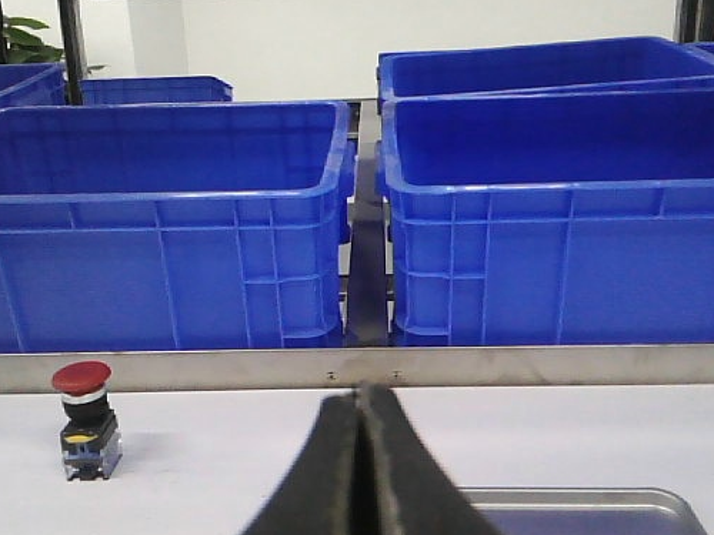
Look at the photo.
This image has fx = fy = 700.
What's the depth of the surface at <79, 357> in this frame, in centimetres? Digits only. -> 61.5
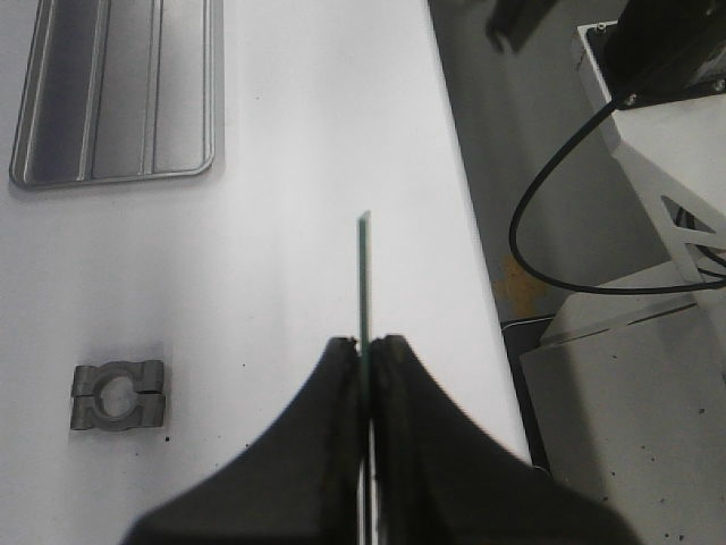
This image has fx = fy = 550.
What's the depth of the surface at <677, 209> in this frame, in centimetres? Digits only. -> 47.2
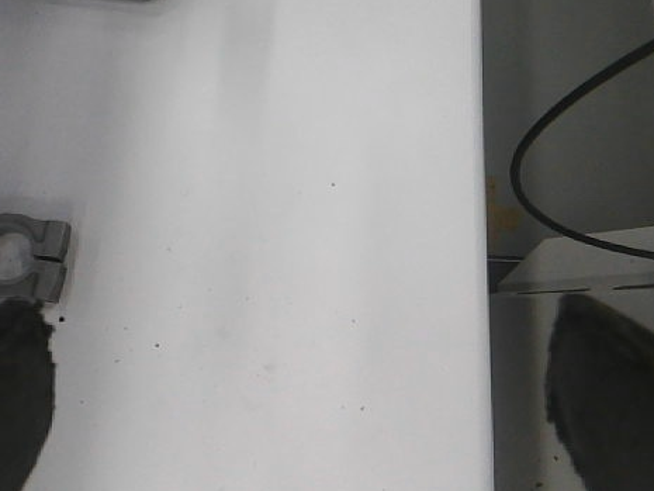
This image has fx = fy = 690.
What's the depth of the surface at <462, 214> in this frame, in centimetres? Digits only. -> 36.9
